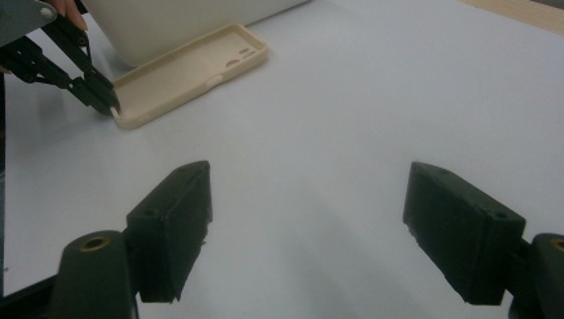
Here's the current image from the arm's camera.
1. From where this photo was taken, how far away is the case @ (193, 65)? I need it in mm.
319
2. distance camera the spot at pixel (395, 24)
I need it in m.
0.326
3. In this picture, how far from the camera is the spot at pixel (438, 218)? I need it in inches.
3.3
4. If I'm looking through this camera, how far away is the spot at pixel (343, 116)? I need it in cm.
24.7
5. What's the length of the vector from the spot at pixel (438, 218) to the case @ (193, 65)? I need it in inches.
11.9
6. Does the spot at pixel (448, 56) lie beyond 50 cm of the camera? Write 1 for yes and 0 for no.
0
